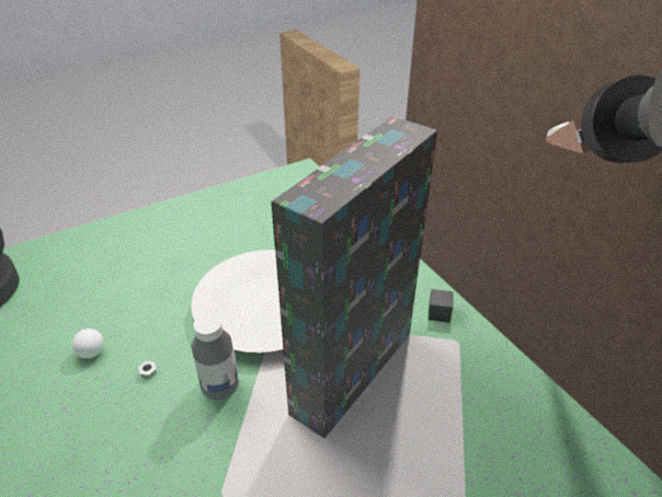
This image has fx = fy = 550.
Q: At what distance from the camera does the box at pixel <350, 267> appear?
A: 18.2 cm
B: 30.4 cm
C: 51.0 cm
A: C
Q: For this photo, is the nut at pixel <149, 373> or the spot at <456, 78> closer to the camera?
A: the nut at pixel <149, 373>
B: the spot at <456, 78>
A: A
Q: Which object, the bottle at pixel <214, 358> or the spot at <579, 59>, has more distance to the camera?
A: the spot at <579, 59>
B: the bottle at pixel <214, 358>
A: A
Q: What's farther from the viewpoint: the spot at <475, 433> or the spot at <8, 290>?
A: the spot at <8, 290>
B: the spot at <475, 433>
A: A
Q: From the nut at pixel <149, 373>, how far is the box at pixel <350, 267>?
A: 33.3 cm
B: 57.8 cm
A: A
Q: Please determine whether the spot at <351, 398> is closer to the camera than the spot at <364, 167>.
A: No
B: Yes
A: A
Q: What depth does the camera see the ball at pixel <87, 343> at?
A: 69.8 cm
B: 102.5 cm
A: A
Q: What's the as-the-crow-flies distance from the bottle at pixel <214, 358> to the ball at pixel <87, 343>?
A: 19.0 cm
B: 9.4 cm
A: A
